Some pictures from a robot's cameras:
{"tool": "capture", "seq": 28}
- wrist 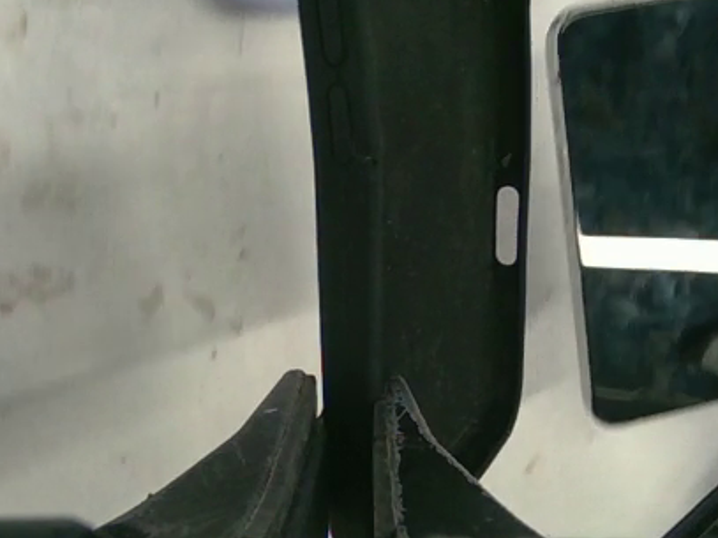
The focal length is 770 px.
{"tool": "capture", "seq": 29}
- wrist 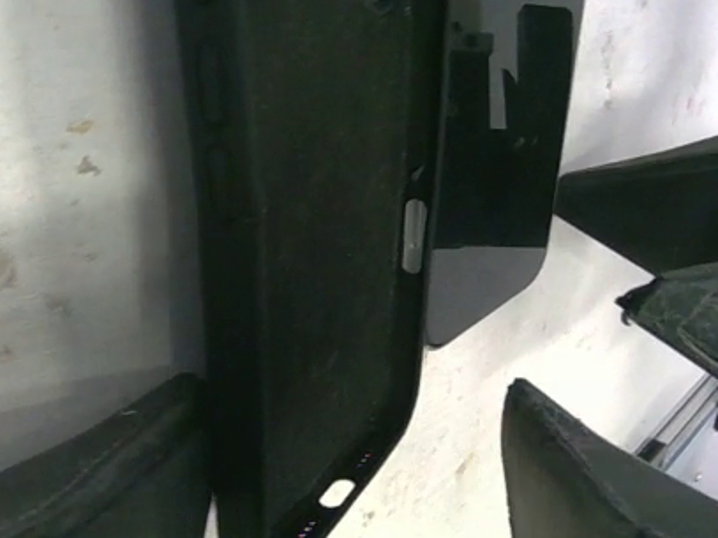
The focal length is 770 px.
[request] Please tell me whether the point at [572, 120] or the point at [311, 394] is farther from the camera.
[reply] The point at [572, 120] is deeper.
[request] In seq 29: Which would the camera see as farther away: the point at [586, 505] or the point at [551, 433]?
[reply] the point at [551, 433]
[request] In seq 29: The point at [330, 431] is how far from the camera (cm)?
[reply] Estimated at 16.8 cm.
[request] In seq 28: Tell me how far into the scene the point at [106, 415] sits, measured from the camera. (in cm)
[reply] Somewhere near 20.8 cm.
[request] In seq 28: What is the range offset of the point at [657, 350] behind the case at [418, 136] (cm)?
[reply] My estimate is 12.3 cm.
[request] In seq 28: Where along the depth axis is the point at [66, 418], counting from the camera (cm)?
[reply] Roughly 20.0 cm.
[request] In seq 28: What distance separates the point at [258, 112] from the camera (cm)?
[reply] The point at [258, 112] sits about 23.8 cm away.
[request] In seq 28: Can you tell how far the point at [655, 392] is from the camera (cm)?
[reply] Approximately 27.1 cm.
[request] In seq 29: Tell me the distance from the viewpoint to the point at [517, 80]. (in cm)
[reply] That's 20.7 cm.
